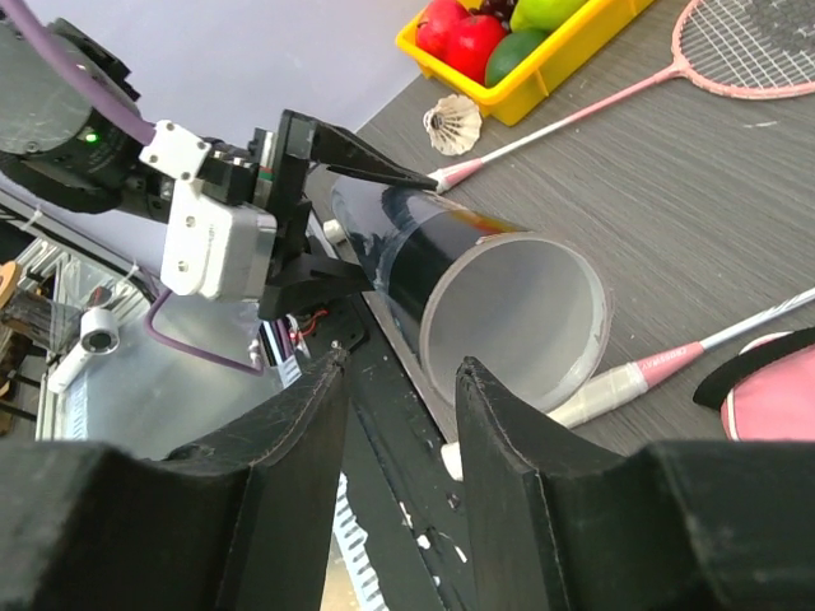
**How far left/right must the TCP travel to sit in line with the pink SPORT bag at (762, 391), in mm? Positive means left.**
-220

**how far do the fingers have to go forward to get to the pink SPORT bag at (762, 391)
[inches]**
2.9

